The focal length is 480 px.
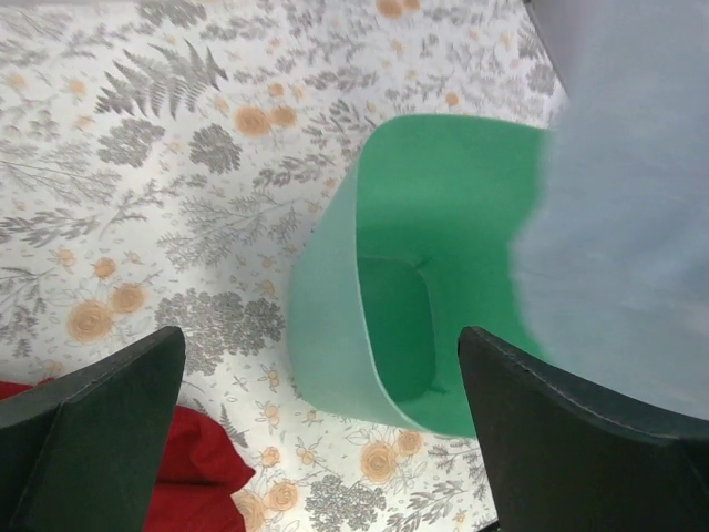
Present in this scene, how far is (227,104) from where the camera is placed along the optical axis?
21.88 inches

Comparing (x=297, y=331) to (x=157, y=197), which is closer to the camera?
(x=297, y=331)

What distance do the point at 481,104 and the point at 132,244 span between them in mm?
506

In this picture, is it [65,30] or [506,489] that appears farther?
[65,30]

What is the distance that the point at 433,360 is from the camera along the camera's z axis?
1.819 feet

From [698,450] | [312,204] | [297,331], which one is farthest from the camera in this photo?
[312,204]

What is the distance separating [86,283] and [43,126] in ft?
0.574

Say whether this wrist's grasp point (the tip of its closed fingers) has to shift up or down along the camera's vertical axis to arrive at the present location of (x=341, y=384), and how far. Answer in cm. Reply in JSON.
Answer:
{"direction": "down", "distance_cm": 6.5}

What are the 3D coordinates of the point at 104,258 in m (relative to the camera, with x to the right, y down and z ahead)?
(-0.250, -0.007, 0.463)

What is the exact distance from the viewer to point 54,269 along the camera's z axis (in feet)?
1.458

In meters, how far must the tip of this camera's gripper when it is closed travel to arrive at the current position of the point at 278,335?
0.363

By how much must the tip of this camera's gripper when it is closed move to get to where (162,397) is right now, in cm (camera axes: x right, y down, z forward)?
(-4.2, 1.5, -2.4)

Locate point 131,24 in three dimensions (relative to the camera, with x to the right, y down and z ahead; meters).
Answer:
(-0.261, -0.281, 0.542)

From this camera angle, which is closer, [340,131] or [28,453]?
[28,453]

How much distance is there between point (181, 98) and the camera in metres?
0.538

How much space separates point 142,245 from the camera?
47.9 centimetres

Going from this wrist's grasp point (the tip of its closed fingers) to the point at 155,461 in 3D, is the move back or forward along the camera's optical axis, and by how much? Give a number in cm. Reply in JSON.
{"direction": "back", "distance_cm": 2.7}

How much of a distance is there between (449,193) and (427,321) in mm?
199

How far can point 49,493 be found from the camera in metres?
0.073

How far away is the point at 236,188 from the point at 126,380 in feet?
1.478

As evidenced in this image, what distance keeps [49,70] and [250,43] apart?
0.231 meters

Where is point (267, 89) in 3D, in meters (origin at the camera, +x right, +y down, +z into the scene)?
(-0.107, -0.216, 0.580)

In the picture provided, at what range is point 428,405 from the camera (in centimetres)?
52.7

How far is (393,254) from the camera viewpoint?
1.846 feet

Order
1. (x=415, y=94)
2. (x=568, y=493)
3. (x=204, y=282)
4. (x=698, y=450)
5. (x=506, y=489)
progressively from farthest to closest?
(x=415, y=94), (x=204, y=282), (x=506, y=489), (x=568, y=493), (x=698, y=450)

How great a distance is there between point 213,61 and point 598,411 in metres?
0.593

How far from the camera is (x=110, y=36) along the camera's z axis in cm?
53.0
